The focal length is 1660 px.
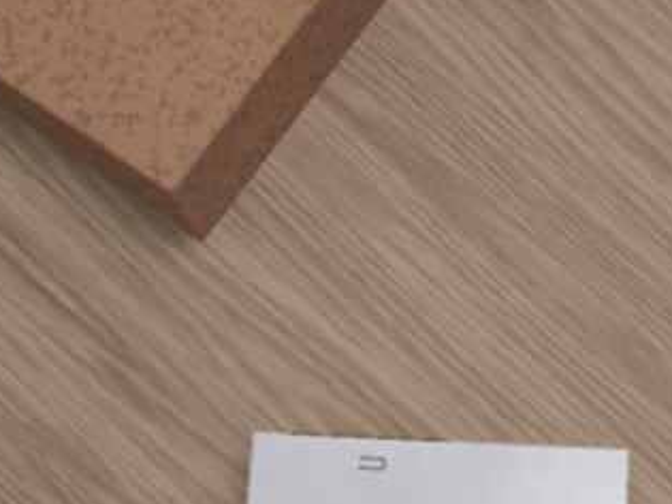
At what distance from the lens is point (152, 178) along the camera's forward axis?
413 millimetres

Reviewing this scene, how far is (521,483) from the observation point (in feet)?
1.320

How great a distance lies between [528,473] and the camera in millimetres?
403

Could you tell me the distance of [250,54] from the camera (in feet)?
1.373
